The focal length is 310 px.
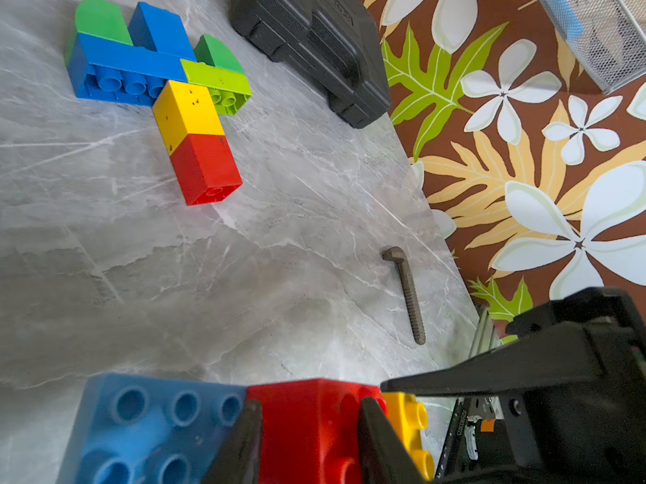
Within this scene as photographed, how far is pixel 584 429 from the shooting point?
0.432ft

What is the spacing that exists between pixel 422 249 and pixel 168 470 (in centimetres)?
48.8

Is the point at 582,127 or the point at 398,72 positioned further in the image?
the point at 398,72

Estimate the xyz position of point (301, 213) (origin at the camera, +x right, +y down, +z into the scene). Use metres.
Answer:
(-0.024, -0.028, 0.323)

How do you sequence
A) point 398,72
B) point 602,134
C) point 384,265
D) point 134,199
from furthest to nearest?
point 398,72, point 602,134, point 384,265, point 134,199

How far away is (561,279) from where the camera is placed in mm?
583

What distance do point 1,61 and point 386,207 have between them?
0.42m

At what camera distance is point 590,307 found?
144mm

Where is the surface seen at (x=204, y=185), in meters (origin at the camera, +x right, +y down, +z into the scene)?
(-0.082, -0.037, 0.210)

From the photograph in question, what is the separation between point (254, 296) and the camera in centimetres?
24.7

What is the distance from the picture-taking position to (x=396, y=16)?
613 mm

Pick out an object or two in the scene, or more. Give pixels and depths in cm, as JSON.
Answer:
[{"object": "red brick", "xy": [309, 427], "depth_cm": 8.8}]

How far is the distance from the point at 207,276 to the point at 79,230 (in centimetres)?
8.1

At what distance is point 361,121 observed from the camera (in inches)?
17.94

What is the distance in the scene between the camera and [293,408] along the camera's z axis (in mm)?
93

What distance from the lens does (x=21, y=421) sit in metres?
0.13

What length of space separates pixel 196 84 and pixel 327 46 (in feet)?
0.69

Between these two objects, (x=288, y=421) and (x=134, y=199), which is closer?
(x=288, y=421)
